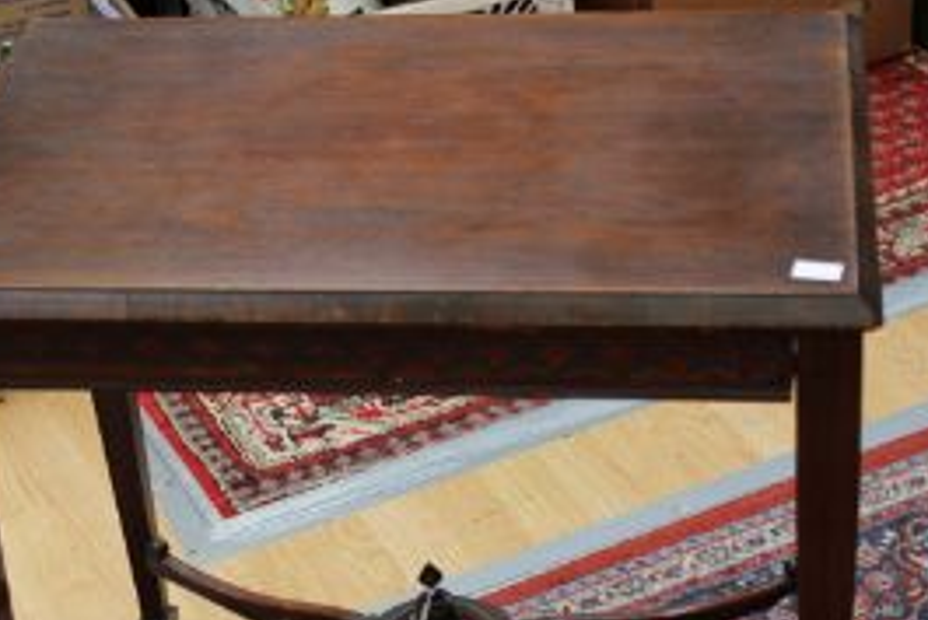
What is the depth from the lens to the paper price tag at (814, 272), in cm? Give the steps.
Edge pixels: (789, 269), (845, 273)
True span parallel to the image plane ≈ 3.7 cm
Span in pixels = sqrt((845 - 789)^2 + (273 - 269)^2) = 56 px
Focal length ≈ 2120 px
Distance = focal length * true span / span in pixels = 2120 * 3.7 / 56 = 140.1 cm
